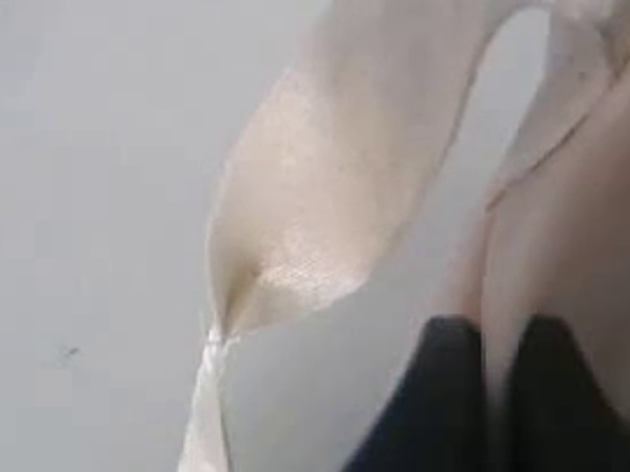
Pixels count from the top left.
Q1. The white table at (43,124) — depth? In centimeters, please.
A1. Looks like 43.9 centimetres.

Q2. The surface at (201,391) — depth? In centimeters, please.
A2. Looks like 34.5 centimetres.

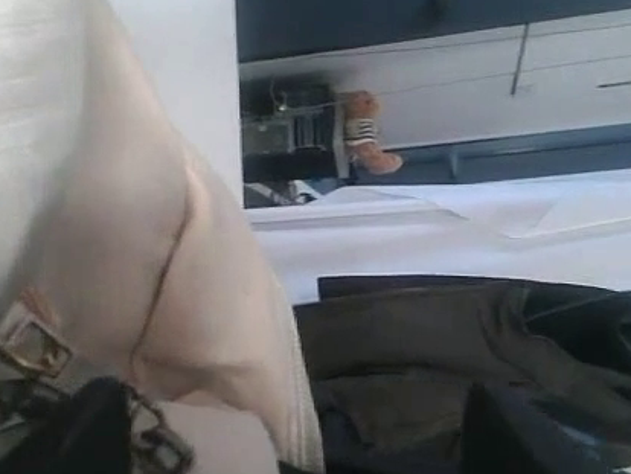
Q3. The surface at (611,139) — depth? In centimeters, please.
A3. Looks like 290.8 centimetres.

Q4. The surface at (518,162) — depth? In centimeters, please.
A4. Looks like 291.8 centimetres.

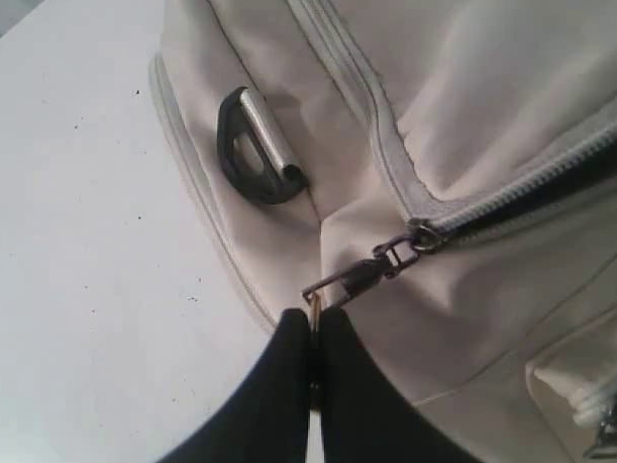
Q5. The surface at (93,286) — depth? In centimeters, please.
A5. Looks like 42.3 centimetres.

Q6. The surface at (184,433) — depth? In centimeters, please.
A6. Looks like 35.6 centimetres.

